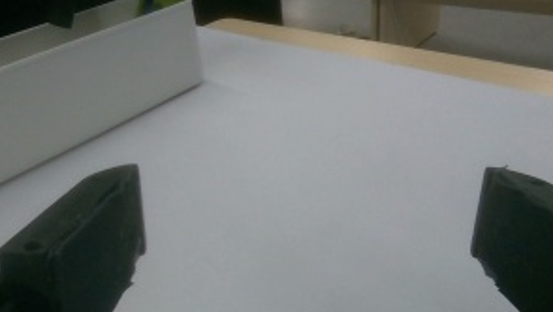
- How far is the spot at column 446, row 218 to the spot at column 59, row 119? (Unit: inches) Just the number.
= 12.9
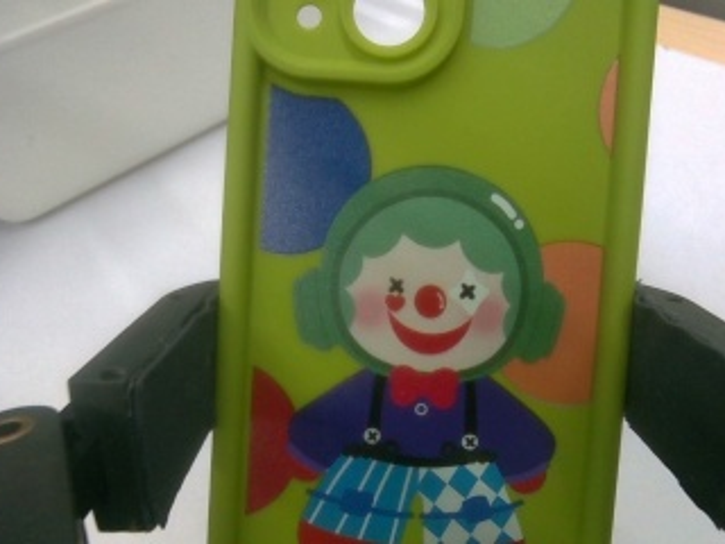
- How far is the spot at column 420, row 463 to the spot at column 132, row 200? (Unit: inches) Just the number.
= 10.6
